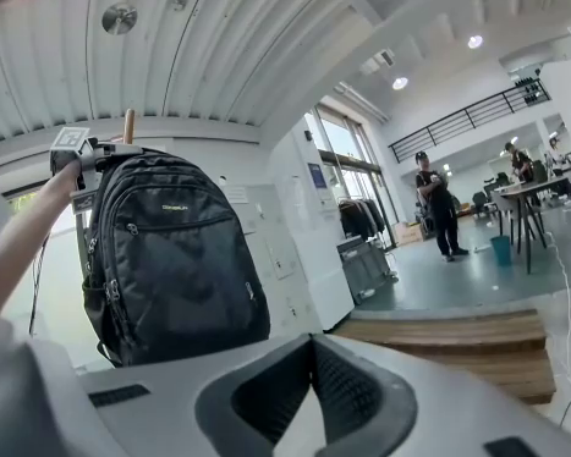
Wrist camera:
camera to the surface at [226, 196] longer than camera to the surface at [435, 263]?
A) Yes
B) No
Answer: B
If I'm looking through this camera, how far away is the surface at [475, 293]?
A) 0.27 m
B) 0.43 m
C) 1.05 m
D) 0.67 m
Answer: C
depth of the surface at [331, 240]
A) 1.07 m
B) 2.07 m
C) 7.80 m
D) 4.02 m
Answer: B
